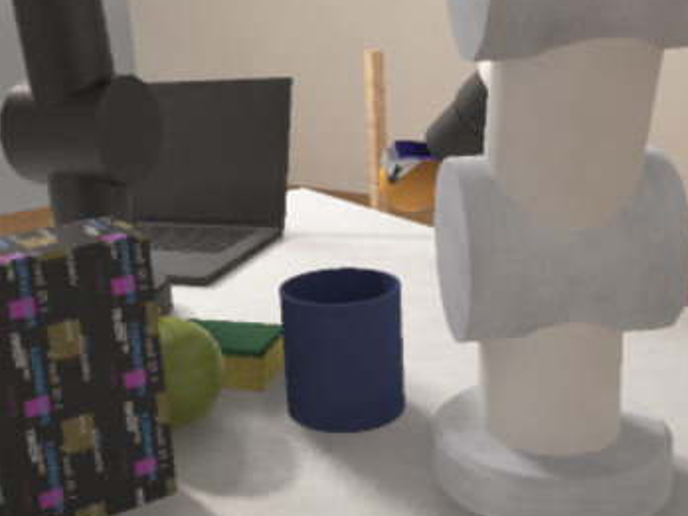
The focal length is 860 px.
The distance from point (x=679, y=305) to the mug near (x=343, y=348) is 21.5 centimetres.
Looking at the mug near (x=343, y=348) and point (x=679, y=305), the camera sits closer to point (x=679, y=305).
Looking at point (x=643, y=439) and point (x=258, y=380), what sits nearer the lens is point (x=643, y=439).
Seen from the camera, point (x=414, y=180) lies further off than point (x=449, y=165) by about 48.1 centimetres.
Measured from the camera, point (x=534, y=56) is 40.9 centimetres away.
